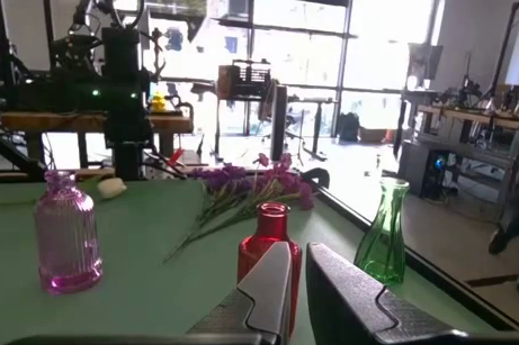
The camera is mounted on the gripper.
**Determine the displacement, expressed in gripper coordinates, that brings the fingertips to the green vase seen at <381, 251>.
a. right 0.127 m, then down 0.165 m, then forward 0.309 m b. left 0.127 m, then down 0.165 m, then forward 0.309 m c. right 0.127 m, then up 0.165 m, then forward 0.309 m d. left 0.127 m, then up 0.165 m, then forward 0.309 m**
a.

